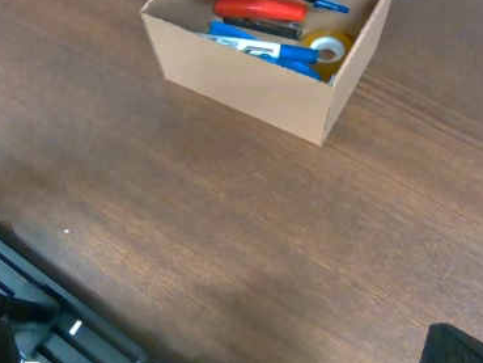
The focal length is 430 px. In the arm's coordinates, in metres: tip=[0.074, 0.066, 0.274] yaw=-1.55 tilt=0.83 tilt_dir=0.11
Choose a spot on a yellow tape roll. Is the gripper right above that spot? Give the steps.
Yellow tape roll: at (331, 42)
Where the gripper would land: (258, 357)
Gap right in the image ≈ 0.088 m
Gap up in the image ≈ 0.311 m
Image right, in the arm's axes = (cos(yaw), sin(yaw)) = (cos(-1.55), sin(-1.55)) = (0.021, -1.000)
Image up, in the arm's axes = (-sin(yaw), cos(yaw)) = (1.000, 0.021)
Move = gap right · image right + gap up · image up = 0.088 · (0.021, -1.000) + 0.311 · (1.000, 0.021) = (0.313, -0.081) m
New position = tip + move = (0.074, 0.066) + (0.313, -0.081) = (0.387, -0.015) m
Length of the move = √(0.313² + (-0.081)²) = 0.323 m
Lined up (within 0.02 m)? 0.323 ≥ 0.02, so no
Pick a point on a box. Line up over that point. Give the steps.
Box: at (284, 98)
Where the gripper would land: (258, 357)
Gap right in the image ≈ 0.033 m
Gap up in the image ≈ 0.216 m
Image right, in the arm's axes = (cos(yaw), sin(yaw)) = (cos(-1.55), sin(-1.55)) = (0.021, -1.000)
Image up, in the arm's axes = (-sin(yaw), cos(yaw)) = (1.000, 0.021)
Move = gap right · image right + gap up · image up = 0.033 · (0.021, -1.000) + 0.216 · (1.000, 0.021) = (0.217, -0.028) m
New position = tip + move = (0.074, 0.066) + (0.217, -0.028) = (0.291, 0.038) m
Length of the move = √(0.217² + (-0.028)²) = 0.219 m
Lined up before moving (within 0.02 m)? 0.219 ≥ 0.02, so no
